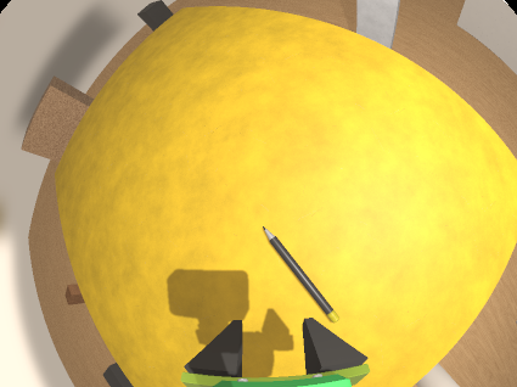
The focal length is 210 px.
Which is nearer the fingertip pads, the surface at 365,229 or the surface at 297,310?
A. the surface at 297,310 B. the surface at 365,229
A. the surface at 297,310
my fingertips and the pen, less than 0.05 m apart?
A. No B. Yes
A. No
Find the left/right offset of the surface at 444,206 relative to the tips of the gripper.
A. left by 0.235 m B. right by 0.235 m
B. right by 0.235 m
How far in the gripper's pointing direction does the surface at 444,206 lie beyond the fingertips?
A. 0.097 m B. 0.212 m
A. 0.097 m
